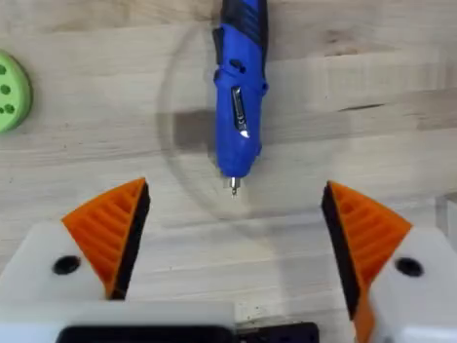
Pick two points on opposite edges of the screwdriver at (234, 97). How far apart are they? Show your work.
True span: about 4.6 cm
Opposite edges: (216, 97), (262, 97)
Span in pixels = 262 - 216 = 46 px
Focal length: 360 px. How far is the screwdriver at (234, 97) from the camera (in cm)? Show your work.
Distance = focal length * true span / span in pixels = 360 * 4.6 / 46 = 36.0 cm
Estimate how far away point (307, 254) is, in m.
0.45
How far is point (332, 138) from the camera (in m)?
0.41
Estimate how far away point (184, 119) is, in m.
0.39
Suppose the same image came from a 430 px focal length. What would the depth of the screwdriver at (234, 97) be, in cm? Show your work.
Distance = focal length * true span / span in pixels = 430 * 4.6 / 46 = 43.0 cm
